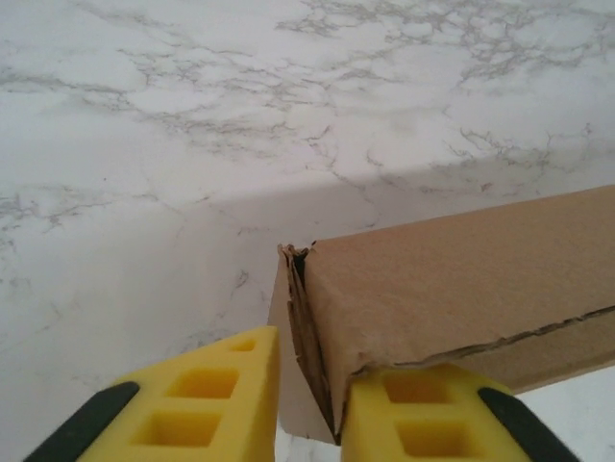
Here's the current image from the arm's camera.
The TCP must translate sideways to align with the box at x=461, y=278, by 3.5 centimeters to the right.
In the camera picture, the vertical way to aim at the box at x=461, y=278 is up.
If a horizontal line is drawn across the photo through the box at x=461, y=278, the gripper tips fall below it.
